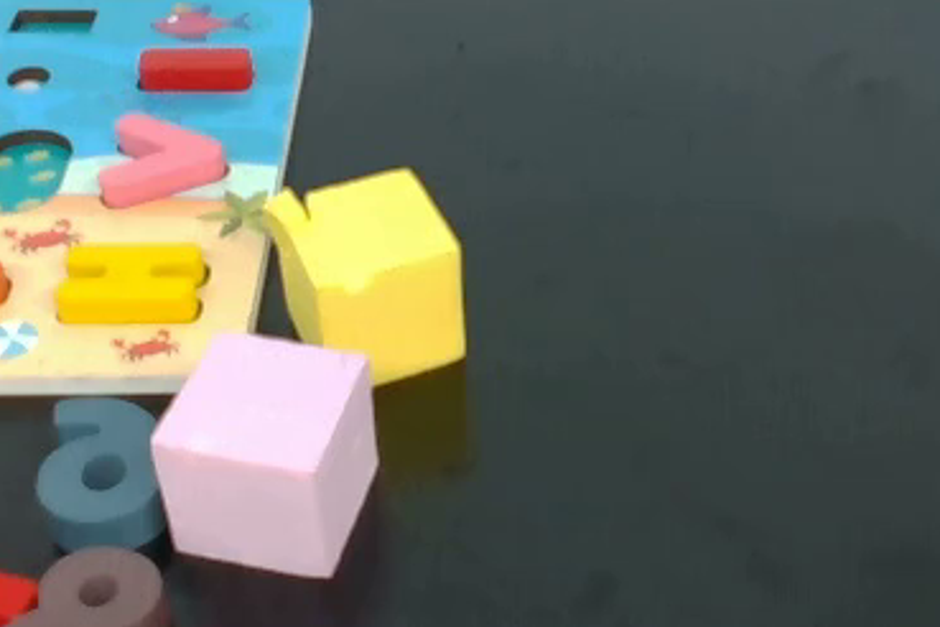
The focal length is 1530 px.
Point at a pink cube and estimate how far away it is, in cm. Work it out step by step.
Pixel: (266, 437)
Edge pixels: (242, 564), (285, 341)
Apparent size = √((285 - 242)² + (564 - 341)²) = 227 px
Actual size ≈ 3.6 cm
Depth = focal length · actual size / apparent size = 1530 · 3.6 / 227 = 24.3 cm
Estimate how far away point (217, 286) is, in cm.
29.0
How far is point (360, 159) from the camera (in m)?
0.322
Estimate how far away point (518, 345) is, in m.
0.283
